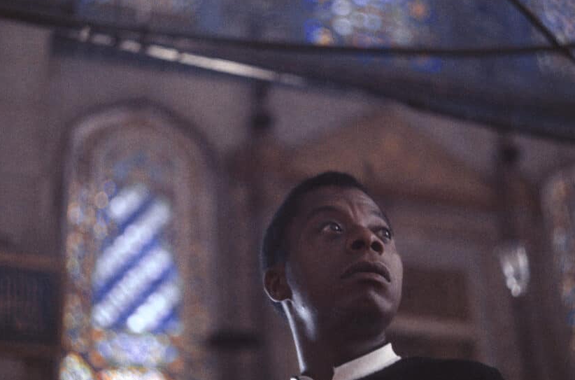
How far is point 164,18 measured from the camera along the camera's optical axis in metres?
7.25

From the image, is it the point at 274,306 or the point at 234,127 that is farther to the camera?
the point at 234,127

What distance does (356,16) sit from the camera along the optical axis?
733cm

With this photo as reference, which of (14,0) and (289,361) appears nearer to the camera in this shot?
(14,0)

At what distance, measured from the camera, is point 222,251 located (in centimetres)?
815

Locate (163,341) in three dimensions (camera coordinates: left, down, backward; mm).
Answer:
(915, 1113, -7743)

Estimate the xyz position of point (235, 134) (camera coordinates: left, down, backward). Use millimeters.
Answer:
(427, -452, -8608)

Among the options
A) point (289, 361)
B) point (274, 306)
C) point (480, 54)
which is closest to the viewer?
point (274, 306)

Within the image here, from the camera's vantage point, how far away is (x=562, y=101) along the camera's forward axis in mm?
9314

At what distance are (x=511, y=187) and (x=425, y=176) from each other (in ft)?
2.73

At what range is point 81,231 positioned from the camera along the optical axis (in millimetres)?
7804

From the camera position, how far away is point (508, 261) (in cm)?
833

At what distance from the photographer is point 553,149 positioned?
390 inches

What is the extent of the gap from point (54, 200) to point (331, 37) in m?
3.36

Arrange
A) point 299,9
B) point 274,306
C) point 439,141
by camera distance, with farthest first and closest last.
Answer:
point 439,141, point 299,9, point 274,306

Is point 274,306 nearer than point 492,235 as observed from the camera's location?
Yes

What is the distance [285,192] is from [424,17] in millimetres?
2896

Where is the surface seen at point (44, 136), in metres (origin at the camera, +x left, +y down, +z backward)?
(1.71, -0.38, -7.42)

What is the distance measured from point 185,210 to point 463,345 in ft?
8.15

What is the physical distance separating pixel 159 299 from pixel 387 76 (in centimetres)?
264

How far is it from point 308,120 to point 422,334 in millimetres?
2073

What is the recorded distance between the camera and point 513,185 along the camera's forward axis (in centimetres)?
932

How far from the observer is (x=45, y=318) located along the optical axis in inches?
227
